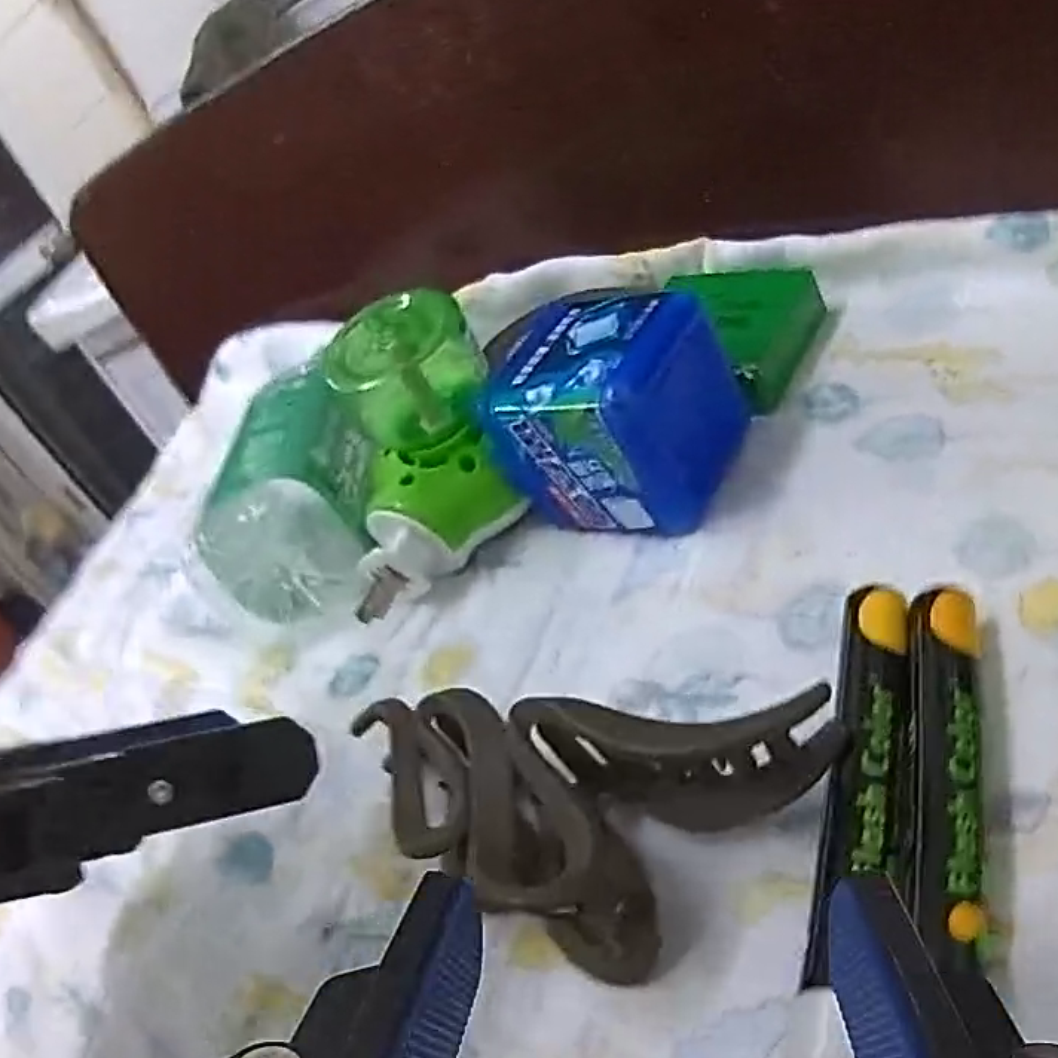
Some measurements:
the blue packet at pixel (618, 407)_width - 7.8 centimeters
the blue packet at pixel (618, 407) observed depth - 22.7 centimeters
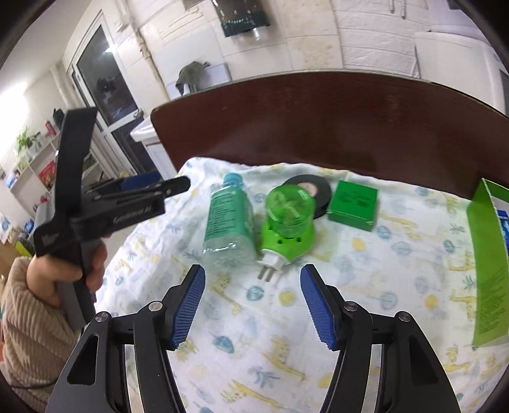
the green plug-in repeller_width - 5.8 centimeters
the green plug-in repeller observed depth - 17.2 centimeters
